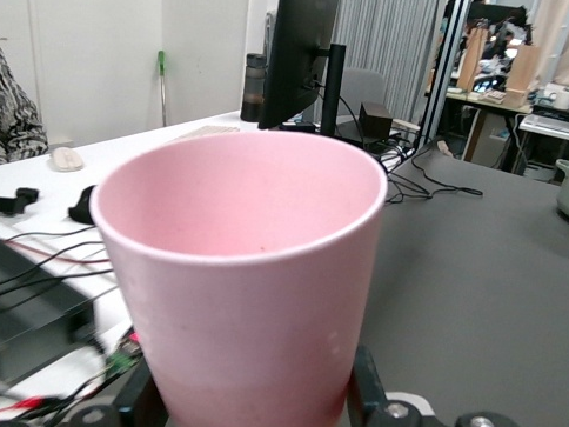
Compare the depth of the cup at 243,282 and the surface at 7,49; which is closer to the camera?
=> cup at 243,282
